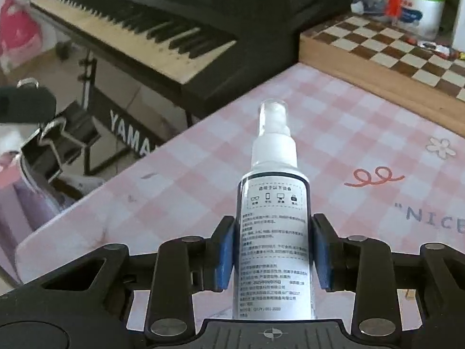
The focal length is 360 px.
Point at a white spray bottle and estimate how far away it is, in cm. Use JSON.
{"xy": [272, 284], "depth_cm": 10.7}
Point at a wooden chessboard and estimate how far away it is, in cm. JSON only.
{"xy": [369, 54], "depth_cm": 45.2}
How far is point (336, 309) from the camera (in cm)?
24.4
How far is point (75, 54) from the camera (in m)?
2.077
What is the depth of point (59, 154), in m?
0.159
